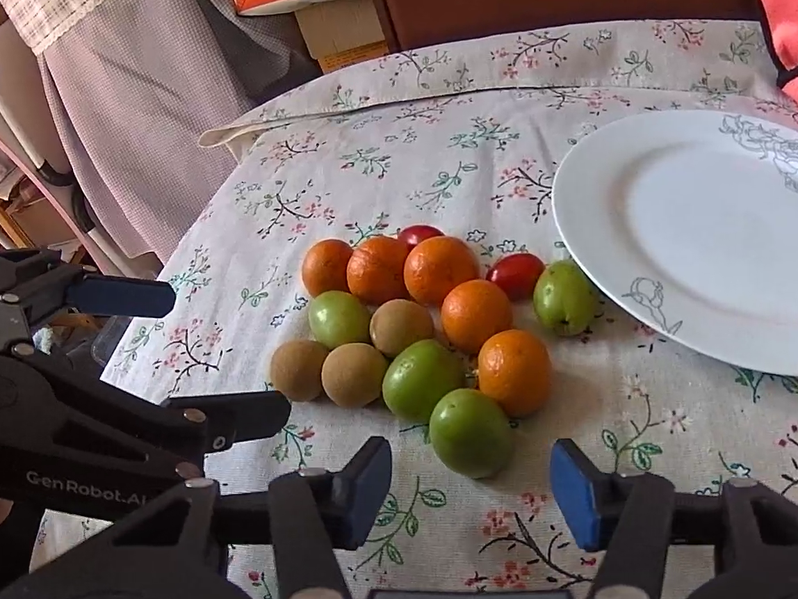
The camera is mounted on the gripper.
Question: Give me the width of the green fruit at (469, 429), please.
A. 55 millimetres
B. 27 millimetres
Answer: B

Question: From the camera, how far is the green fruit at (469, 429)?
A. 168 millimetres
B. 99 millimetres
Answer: A

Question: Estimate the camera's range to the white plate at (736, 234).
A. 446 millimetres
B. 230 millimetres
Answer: B

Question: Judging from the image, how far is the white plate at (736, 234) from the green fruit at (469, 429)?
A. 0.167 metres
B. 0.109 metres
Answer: A

